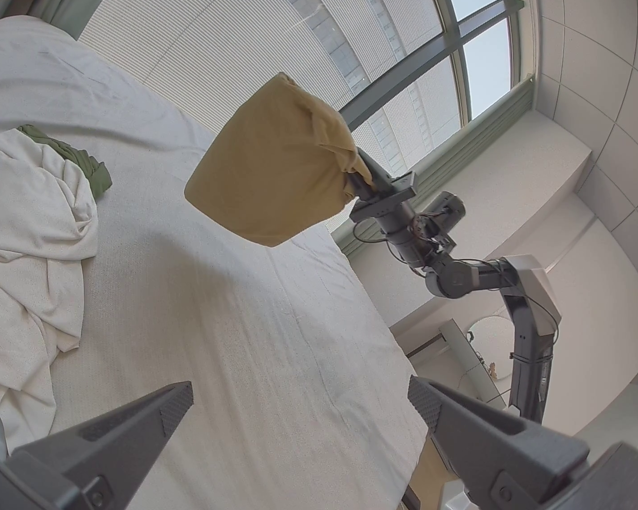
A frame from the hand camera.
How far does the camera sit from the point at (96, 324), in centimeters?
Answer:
15.9cm
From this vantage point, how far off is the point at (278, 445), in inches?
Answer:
9.5in
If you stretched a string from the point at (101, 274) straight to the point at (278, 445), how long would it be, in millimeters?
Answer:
300mm
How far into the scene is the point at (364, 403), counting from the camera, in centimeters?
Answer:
47.1cm
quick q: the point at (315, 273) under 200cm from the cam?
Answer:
yes
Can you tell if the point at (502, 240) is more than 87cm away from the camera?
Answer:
yes
